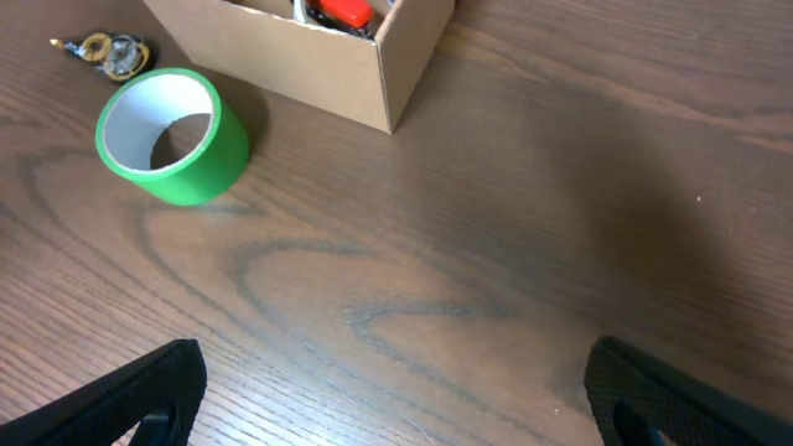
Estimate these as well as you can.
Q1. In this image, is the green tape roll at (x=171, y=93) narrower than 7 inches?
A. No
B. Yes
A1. B. Yes

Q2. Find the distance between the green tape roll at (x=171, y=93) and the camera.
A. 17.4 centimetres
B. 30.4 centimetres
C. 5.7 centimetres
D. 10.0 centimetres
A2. B. 30.4 centimetres

